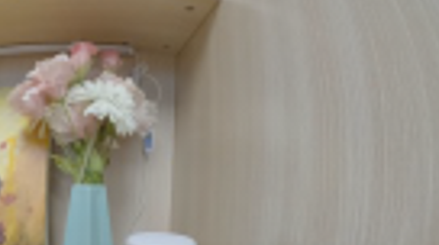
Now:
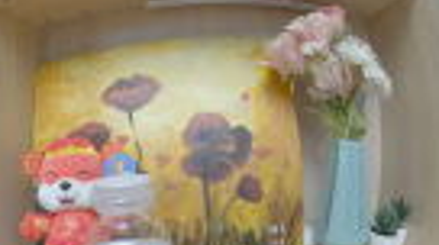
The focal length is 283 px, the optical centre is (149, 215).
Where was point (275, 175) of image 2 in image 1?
[18, 221]
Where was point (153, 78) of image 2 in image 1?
out of view
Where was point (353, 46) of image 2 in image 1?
[103, 83]
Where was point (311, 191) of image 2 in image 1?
hidden
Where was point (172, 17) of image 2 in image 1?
out of view
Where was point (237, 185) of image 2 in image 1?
out of view
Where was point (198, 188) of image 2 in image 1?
out of view
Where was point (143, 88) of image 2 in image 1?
out of view
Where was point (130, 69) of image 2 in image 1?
out of view
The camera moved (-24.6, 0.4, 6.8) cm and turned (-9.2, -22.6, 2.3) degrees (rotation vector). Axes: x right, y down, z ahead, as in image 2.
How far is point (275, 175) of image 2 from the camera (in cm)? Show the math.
In image 1: (18, 221)
Lens distortion: too large to triangulate
Depth by eye ≈ 43.6 cm
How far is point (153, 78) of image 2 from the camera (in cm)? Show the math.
In image 1: out of view, so can't triangulate
Depth by eye ≈ 46.7 cm
